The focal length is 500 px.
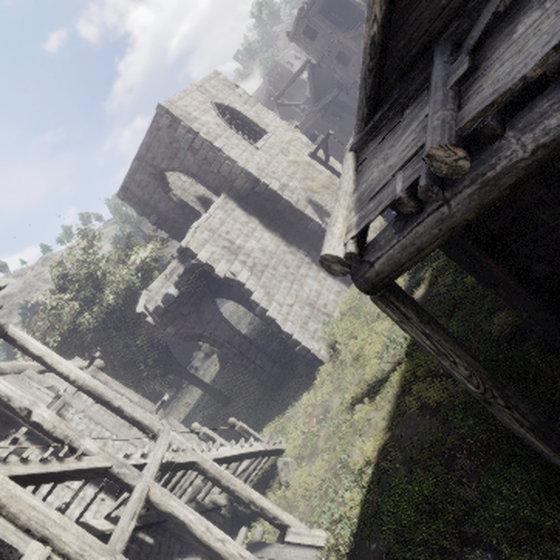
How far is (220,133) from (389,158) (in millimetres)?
16441

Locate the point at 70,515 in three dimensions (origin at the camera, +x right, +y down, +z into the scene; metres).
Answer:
(-4.85, 5.34, 11.52)

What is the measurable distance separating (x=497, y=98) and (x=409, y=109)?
238cm

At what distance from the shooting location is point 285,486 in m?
16.0

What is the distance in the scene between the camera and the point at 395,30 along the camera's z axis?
257 inches

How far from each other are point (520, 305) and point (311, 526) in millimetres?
8214

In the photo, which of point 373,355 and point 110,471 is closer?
point 110,471

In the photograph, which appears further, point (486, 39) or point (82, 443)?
point (82, 443)

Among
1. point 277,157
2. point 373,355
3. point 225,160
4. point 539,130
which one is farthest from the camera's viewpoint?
point 277,157

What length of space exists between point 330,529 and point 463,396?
4762 mm

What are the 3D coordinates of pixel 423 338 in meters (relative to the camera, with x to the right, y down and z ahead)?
(1.89, 0.74, 7.01)

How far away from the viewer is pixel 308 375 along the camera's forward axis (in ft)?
64.3

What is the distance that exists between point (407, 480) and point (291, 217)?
12.9m

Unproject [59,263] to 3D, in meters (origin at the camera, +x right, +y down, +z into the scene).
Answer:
(-9.85, -0.77, 21.21)

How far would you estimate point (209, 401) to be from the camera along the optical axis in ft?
94.1

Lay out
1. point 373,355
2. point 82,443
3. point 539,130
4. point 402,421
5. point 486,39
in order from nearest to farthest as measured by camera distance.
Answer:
point 539,130 → point 486,39 → point 82,443 → point 402,421 → point 373,355

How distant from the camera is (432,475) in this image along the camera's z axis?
1035cm

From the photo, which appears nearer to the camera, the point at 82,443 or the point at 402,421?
the point at 82,443

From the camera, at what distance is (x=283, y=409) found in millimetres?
19339

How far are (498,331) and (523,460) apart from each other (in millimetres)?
3337

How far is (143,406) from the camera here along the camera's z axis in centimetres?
1774

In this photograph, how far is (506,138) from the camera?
4784mm

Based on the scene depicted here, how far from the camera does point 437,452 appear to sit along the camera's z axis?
415 inches
